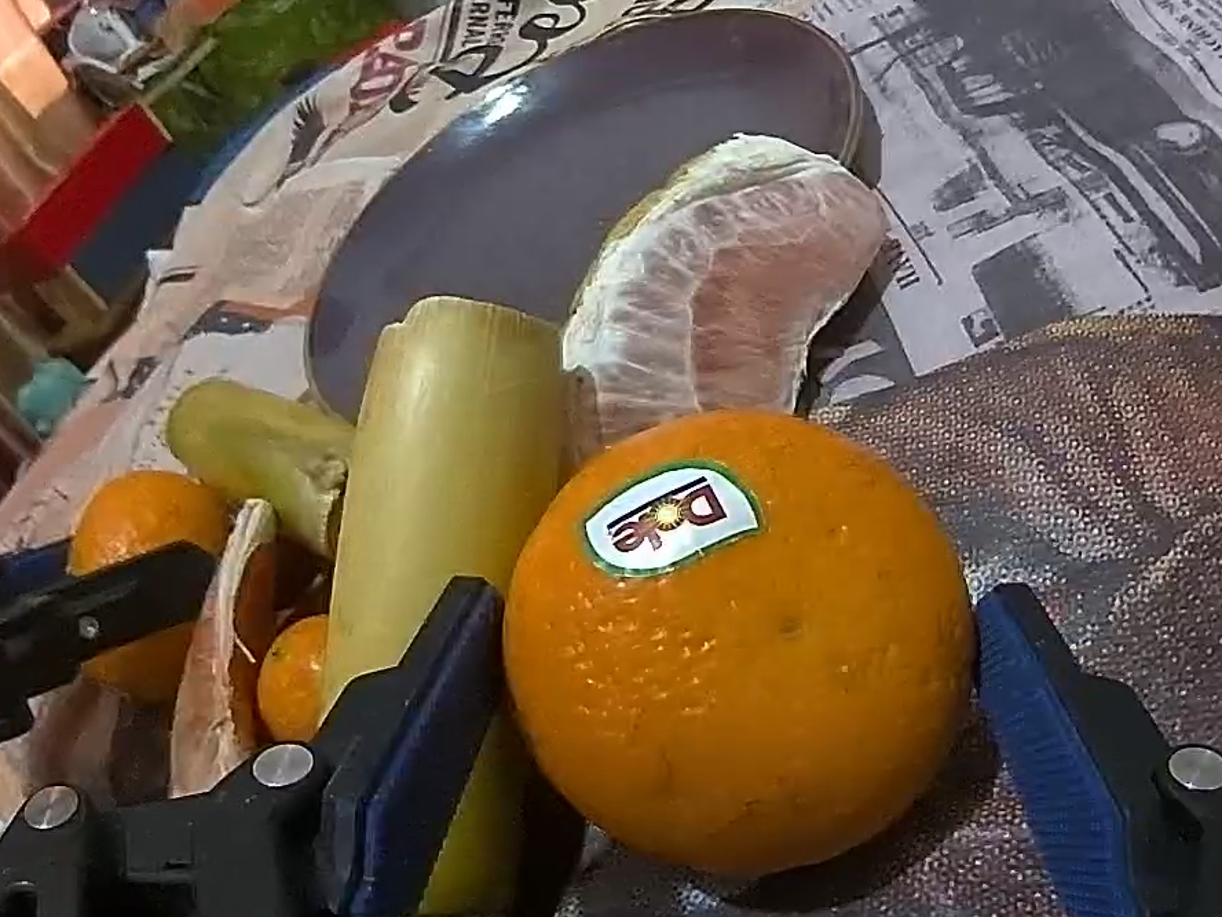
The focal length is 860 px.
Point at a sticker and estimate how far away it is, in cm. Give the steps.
Location: (679, 511)
Edges: (591, 551), (740, 487)
Apparent span = sqrt((740 - 591)^2 + (551 - 487)^2) = 162 px
Actual span: about 1.9 cm
Distance = focal length * actual span / apparent span = 860 * 1.9 / 162 = 10.1 cm
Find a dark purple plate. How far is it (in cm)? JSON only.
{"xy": [502, 207], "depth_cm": 28.8}
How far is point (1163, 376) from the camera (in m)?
0.150
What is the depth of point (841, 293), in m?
0.181
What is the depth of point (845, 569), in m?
0.099
